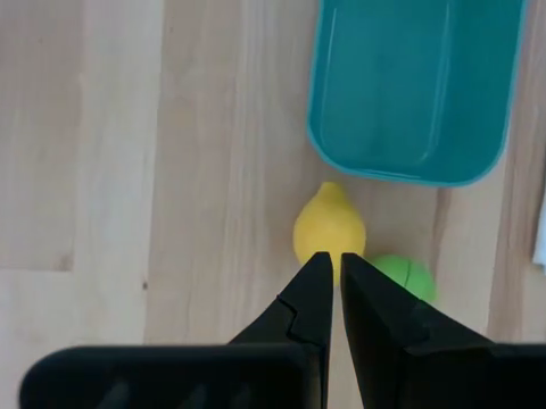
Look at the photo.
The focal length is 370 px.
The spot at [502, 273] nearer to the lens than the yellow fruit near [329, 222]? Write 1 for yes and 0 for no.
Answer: 0
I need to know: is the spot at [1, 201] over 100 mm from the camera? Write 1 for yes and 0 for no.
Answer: 1
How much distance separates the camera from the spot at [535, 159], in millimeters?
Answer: 239 mm
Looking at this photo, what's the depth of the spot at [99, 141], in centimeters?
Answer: 24 cm
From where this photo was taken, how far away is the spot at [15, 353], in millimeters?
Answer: 244 mm
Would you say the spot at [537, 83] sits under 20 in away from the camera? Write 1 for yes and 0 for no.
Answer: 1
